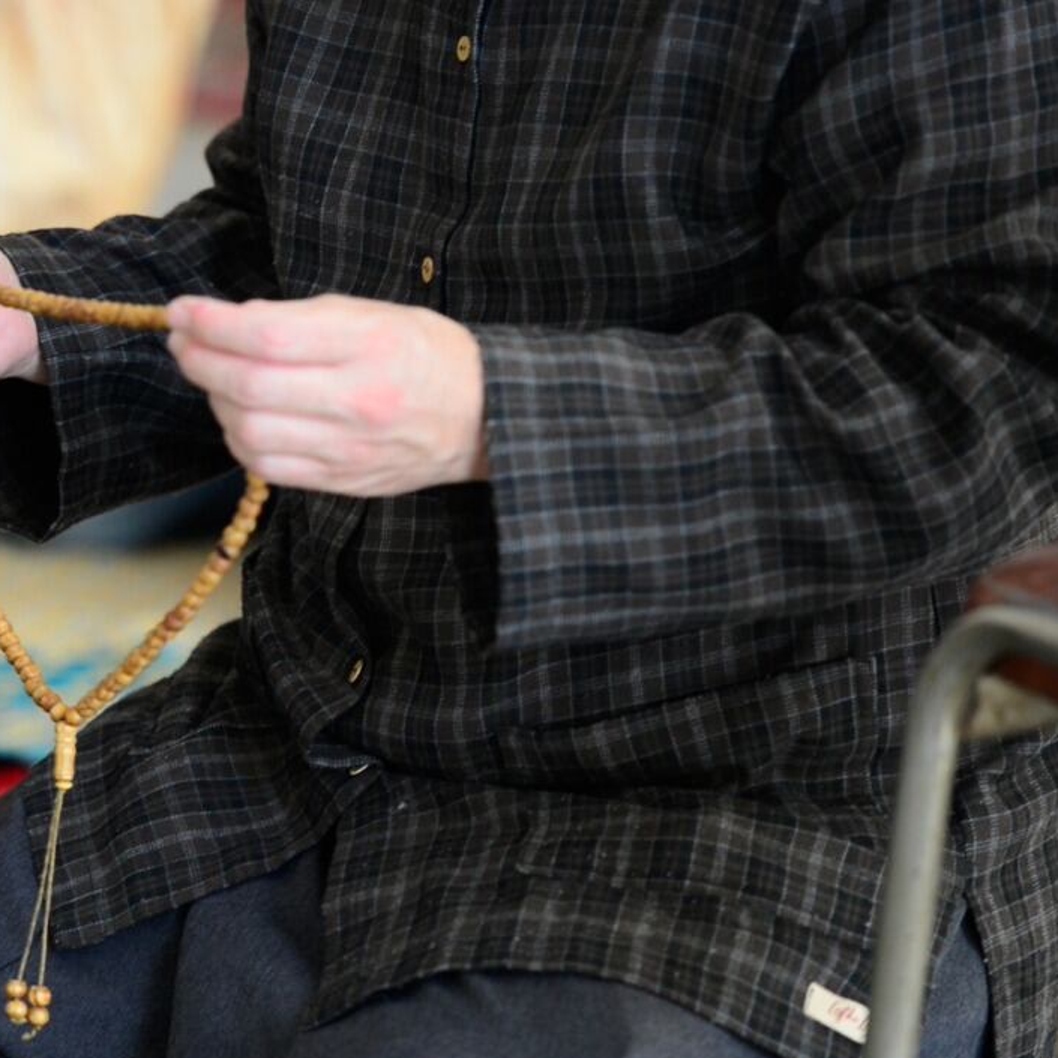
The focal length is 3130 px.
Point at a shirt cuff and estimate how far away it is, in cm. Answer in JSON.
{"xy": [48, 419], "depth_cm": 137.3}
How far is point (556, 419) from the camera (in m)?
1.095
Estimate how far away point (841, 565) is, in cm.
110.6
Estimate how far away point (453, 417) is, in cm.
109.5
